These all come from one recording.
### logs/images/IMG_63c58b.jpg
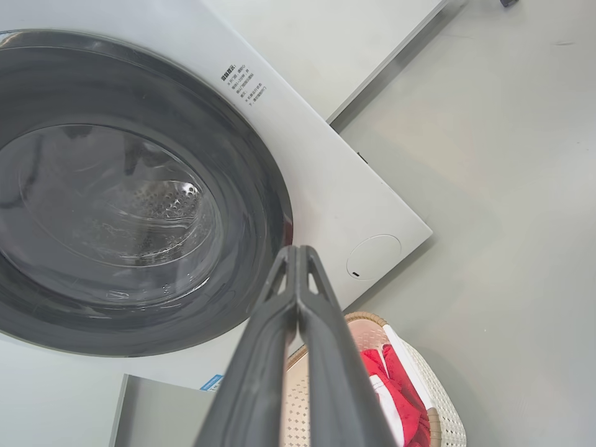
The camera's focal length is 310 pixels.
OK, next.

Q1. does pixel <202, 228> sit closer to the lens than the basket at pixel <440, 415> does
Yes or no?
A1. No

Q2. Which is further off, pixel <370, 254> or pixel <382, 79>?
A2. pixel <382, 79>

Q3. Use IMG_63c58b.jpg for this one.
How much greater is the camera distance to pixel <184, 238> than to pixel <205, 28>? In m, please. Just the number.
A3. 0.160

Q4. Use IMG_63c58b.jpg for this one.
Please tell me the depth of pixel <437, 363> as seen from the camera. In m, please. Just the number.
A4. 0.454

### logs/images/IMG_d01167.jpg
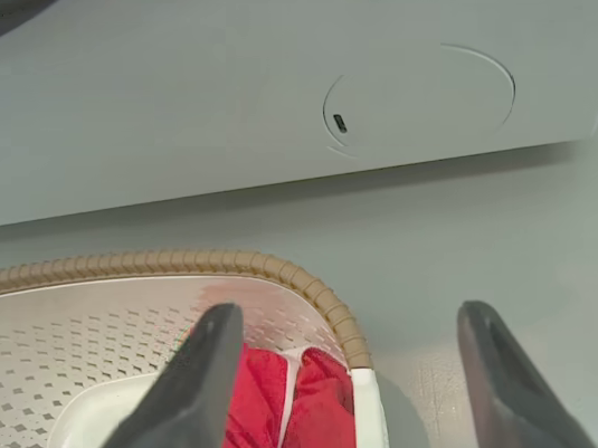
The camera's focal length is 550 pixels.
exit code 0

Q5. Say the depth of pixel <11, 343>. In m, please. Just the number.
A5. 0.339

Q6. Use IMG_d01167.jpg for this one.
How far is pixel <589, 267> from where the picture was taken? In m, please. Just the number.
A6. 0.314

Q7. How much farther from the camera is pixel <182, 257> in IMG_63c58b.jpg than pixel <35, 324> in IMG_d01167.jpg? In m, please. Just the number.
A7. 0.179

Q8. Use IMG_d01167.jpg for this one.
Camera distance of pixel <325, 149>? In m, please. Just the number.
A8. 0.346

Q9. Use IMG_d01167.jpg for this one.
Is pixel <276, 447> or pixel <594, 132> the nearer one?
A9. pixel <276, 447>

